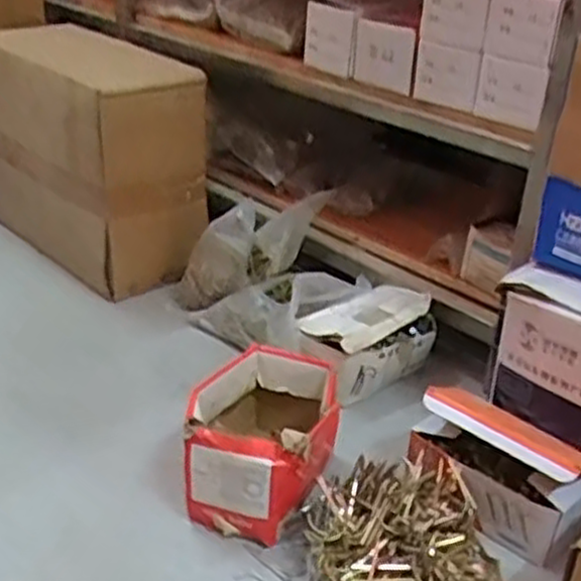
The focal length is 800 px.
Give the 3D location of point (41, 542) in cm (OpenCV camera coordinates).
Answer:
(-25.1, 25.4, 78.5)

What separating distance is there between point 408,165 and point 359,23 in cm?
38.5

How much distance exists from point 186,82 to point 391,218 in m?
0.367

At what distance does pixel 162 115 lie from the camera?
1.110 m

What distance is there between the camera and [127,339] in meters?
1.116

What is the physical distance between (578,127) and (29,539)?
26.85 inches

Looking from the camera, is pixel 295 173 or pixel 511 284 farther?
pixel 295 173

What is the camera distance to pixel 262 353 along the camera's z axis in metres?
0.901

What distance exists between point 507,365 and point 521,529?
7.32 inches

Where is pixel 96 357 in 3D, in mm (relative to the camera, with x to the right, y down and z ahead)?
(-263, 91, 1074)

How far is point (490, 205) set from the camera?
133.7cm

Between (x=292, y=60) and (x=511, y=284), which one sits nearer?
(x=511, y=284)

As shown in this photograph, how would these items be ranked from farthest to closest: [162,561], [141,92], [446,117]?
[141,92] → [446,117] → [162,561]

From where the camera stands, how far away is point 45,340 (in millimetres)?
1092

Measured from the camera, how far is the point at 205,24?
1.197 metres

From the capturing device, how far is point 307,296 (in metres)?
1.093

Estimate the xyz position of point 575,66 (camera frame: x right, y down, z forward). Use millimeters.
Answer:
(268, -210, 772)

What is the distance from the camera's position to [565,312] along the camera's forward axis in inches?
32.58

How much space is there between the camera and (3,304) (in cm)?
117.3

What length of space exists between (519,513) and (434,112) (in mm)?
485

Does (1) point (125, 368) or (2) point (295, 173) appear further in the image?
(2) point (295, 173)

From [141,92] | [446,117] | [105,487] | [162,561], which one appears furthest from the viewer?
[141,92]

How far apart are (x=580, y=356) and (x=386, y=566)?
0.971 feet
